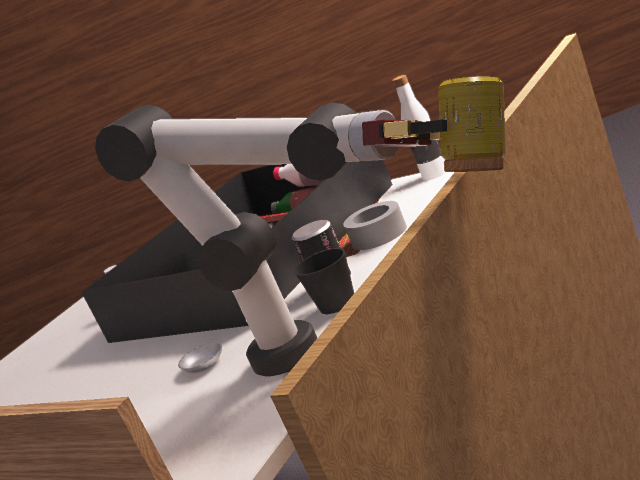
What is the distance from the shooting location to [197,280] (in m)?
1.51

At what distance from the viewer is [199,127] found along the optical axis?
120.9 cm

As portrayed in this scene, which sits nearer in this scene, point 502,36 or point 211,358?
point 211,358

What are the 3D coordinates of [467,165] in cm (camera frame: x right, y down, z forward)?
(17.7, -8.9, 102.1)

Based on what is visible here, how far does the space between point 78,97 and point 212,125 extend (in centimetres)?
305.6

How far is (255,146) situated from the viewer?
1.20 metres

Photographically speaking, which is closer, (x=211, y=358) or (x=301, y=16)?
(x=211, y=358)

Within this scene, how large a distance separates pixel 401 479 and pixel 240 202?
1.31m

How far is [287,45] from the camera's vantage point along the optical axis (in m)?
4.02

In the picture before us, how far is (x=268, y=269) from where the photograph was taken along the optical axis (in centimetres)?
127.3

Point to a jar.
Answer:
(472,124)

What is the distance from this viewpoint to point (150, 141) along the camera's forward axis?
3.940 ft

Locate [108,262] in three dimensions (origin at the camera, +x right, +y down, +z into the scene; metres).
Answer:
(-1.072, 0.114, 4.314)

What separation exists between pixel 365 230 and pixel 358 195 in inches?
8.94

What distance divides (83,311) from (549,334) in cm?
114.6

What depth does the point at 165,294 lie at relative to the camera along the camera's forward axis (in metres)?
1.57

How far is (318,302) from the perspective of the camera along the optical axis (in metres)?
1.41

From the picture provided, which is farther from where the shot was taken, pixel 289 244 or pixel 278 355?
pixel 289 244
